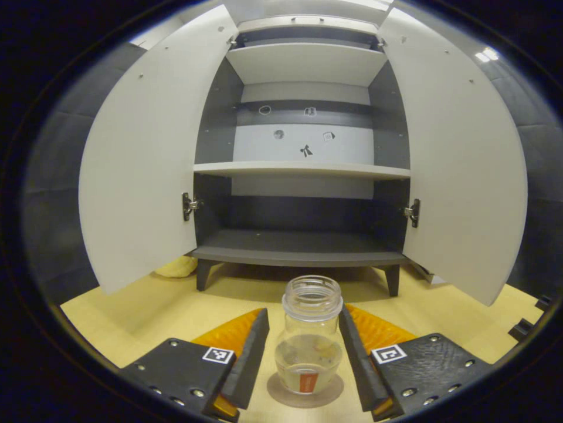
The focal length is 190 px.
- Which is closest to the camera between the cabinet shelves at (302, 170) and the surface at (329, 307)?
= surface at (329, 307)
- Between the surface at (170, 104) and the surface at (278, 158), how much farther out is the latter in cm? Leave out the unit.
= 36.7
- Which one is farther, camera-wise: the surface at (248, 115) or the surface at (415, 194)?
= surface at (248, 115)
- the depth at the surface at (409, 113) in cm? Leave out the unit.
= 29.7
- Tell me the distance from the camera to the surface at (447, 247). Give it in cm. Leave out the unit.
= 20.6
